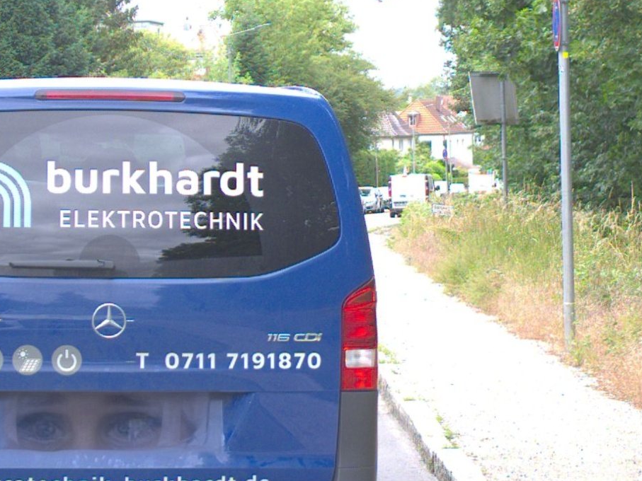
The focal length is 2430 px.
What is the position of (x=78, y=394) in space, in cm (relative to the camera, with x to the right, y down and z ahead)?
(-75, 48, 754)

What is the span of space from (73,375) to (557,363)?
10.4m

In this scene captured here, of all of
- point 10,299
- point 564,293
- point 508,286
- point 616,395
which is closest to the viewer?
point 10,299

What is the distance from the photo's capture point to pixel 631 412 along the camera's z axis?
14.2 m

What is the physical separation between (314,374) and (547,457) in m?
4.77

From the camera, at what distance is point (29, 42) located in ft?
192

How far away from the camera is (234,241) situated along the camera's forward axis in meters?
7.67

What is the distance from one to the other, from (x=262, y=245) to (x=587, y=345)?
32.9 ft

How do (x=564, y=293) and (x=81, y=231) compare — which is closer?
(x=81, y=231)

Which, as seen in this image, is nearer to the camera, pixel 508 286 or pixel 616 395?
pixel 616 395

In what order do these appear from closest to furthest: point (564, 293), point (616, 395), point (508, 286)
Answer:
point (616, 395), point (564, 293), point (508, 286)

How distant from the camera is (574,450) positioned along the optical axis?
1251 centimetres

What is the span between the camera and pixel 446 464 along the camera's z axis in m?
12.5

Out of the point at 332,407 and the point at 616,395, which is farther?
the point at 616,395

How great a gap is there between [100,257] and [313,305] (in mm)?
696

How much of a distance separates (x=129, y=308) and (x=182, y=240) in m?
0.28

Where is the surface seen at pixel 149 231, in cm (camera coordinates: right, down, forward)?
(-53, -3, 755)

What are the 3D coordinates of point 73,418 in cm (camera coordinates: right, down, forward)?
(-78, 55, 760)

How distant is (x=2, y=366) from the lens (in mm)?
7559

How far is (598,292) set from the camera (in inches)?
771

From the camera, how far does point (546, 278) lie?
21600mm

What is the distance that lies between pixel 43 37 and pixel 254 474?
51652mm

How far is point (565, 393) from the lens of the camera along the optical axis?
15250 millimetres
